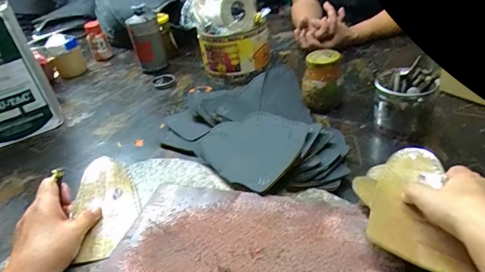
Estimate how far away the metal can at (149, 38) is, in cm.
87.8
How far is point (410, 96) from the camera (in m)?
0.509
